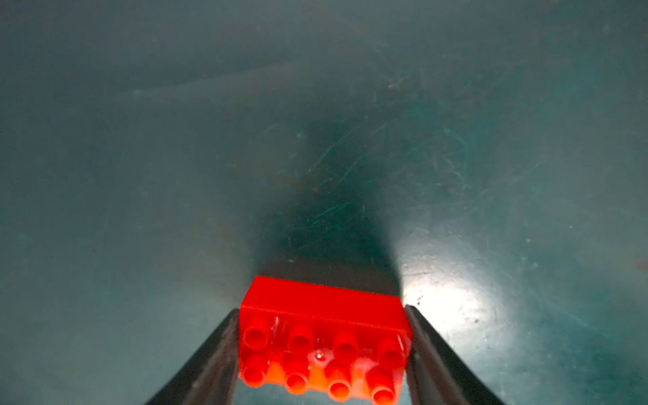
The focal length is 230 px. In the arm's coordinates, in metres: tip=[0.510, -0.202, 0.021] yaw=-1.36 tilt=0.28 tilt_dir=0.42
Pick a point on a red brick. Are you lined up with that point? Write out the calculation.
Red brick: pixel (324, 336)
Where the gripper would land: (321, 325)
Gap right in the picture ≈ 0.002 m
Gap up in the picture ≈ 0.008 m (measured in the arm's xy plane; from this camera angle, the point appears below the landing spot)
Picture right, in the arm's axes = (cos(yaw), sin(yaw)) = (cos(-1.36), sin(-1.36)) = (0.209, -0.978)
Picture up, in the arm's axes = (-sin(yaw), cos(yaw)) = (0.978, 0.209)
Move = gap right × picture right + gap up × picture up = 0.002 × (0.209, -0.978) + 0.008 × (0.978, 0.209) = (0.008, 0.000) m
New position = tip + move = (0.510, -0.202) + (0.008, 0.000) = (0.518, -0.202) m
Length of the move = √(0.008² + 0.000²) = 0.008 m
Lined up (within 0.02 m)? 0.008 < 0.02, so yes
